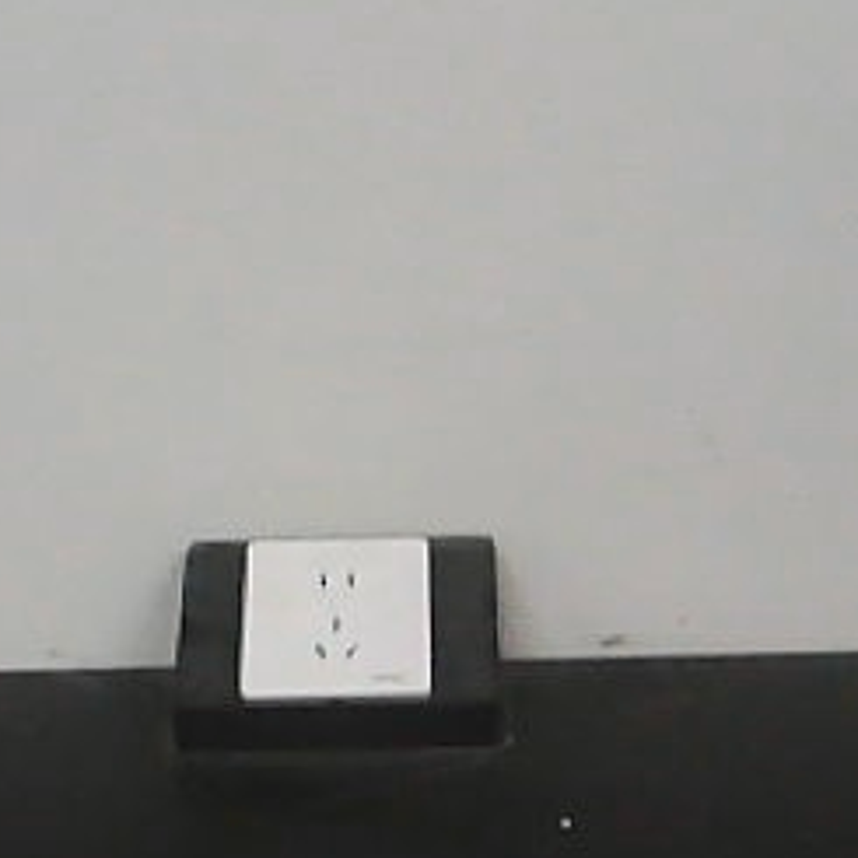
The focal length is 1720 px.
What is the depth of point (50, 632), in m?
0.85
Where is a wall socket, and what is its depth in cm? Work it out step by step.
Pixel: (334, 607)
Endpoints: (243, 621), (429, 621)
Size in the image = 429 - 243 = 186 px
True size ~ 8.4 cm
Distance = focal length * true size / size in the image = 1720 * 8.4 / 186 = 77.7 cm
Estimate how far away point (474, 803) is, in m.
0.73
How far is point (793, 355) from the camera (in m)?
0.77
